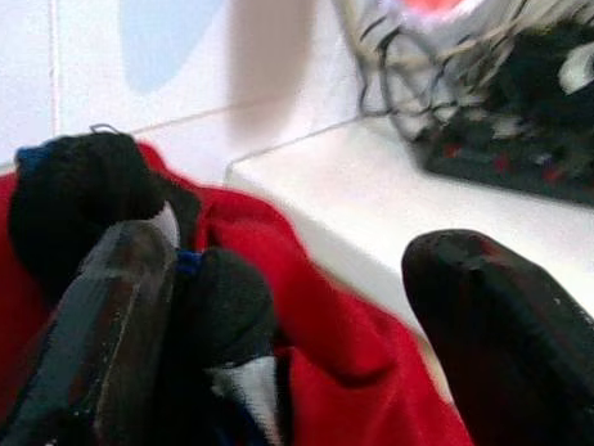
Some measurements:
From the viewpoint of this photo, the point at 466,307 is 8 centimetres away.
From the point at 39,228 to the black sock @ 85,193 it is 1 centimetre.
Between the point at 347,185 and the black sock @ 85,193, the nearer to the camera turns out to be the black sock @ 85,193.
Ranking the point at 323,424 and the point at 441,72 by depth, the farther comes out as the point at 441,72.
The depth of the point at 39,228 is 9 centimetres.
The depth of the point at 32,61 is 26 centimetres.
